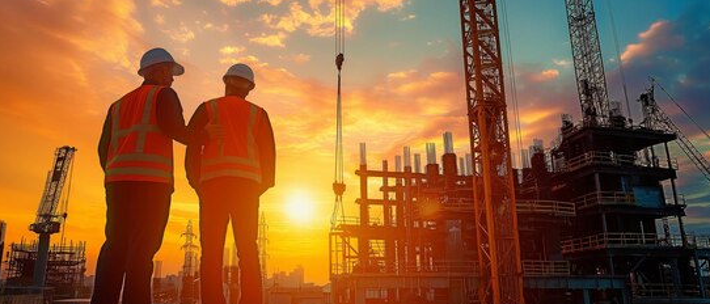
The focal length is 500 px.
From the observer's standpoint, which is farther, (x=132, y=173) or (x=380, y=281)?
(x=380, y=281)

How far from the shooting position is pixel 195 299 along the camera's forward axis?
38.0 meters

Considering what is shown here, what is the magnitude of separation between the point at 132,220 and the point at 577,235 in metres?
45.7

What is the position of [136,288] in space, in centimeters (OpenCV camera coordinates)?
(-176, 110, 396)

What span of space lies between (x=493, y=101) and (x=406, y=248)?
581 inches

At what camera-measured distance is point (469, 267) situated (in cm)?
3669

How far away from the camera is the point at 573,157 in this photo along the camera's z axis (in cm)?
4586

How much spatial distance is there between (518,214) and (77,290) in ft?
184

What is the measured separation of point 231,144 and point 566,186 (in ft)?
151

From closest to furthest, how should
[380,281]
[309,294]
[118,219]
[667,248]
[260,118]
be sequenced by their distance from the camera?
[118,219] < [260,118] < [380,281] < [667,248] < [309,294]

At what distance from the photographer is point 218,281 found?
4470 millimetres

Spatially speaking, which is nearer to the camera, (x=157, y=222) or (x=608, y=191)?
(x=157, y=222)

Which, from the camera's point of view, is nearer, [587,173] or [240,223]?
[240,223]

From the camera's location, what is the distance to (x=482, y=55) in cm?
3552

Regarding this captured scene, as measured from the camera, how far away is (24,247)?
67.6m

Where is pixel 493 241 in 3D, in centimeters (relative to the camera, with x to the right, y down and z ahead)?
(910, 591, 3303)

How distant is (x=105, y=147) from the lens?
166 inches

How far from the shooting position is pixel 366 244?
41874 millimetres

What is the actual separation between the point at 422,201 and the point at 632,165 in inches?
746

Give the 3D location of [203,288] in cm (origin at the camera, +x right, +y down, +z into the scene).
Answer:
(-136, 123, 444)

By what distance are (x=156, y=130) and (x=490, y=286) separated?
109 ft

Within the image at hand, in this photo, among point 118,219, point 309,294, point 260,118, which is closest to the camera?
point 118,219

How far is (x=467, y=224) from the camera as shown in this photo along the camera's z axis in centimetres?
4076
